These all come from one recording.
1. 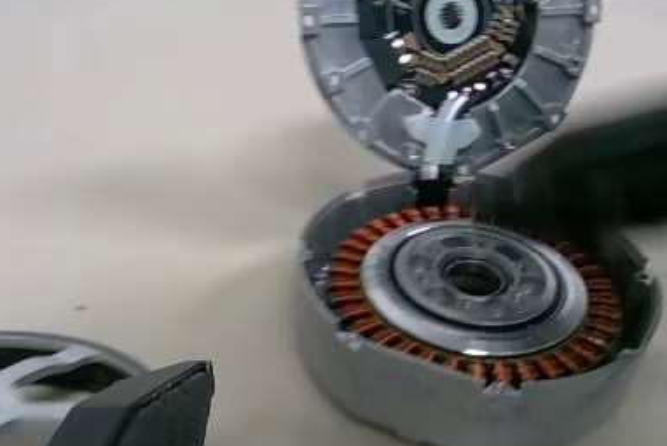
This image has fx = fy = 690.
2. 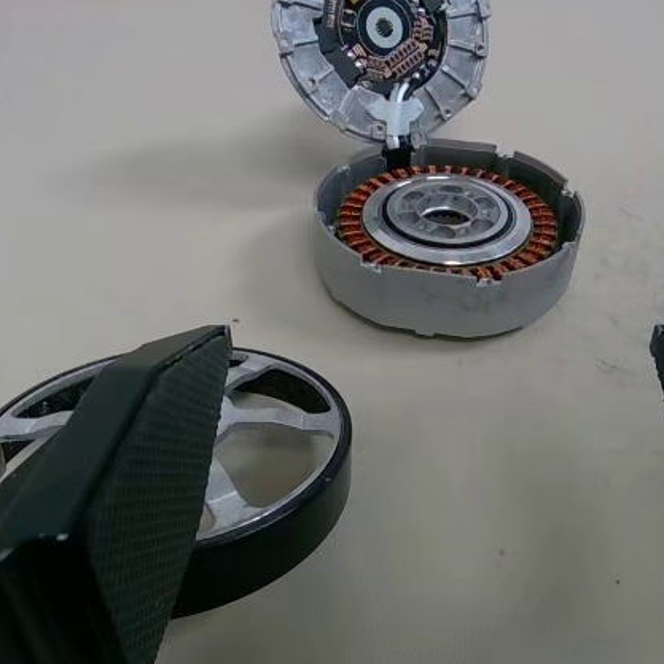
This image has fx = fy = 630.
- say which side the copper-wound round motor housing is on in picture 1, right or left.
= right
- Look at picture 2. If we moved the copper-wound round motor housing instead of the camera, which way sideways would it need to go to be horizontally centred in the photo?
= left
